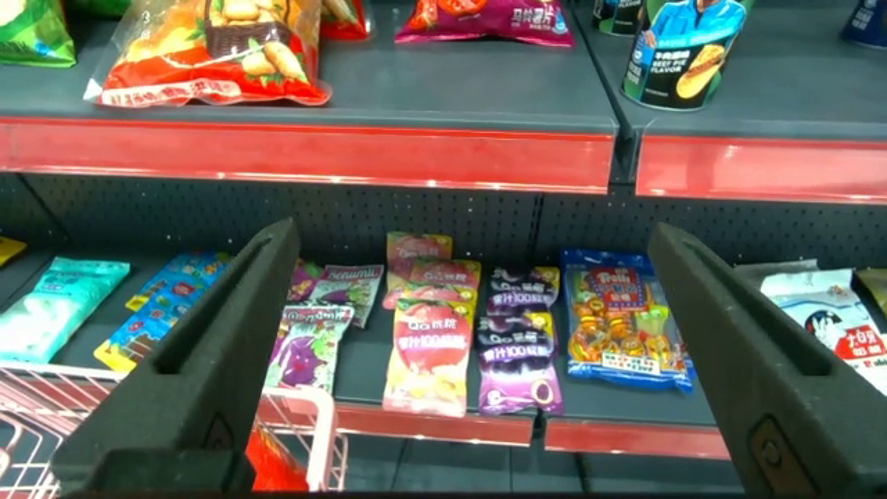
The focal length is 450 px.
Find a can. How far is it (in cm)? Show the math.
Position in the image: (688, 29)
Edge pixels: (637, 36), (725, 59)
Size in the image = √((725 - 637)² + (59 - 36)²) = 91 px
Physical size ≈ 5.9 cm
Depth = focal length · physical size / size in the image = 450 · 5.9 / 91 = 29.2 cm
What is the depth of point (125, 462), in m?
0.06
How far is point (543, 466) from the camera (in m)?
0.93
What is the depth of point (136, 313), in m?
0.70
